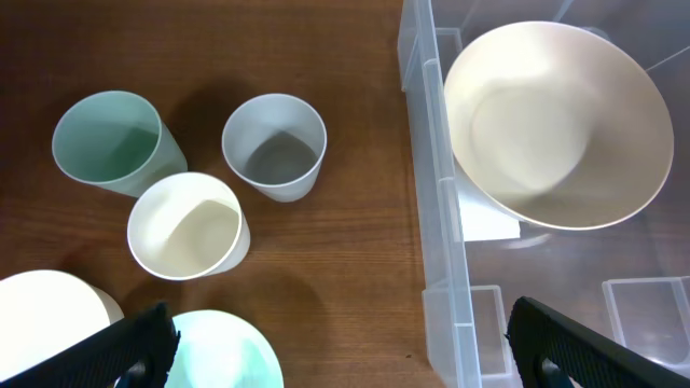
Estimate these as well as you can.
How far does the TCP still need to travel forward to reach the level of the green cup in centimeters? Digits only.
22.4

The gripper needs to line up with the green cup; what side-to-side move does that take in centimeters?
left: 20.5

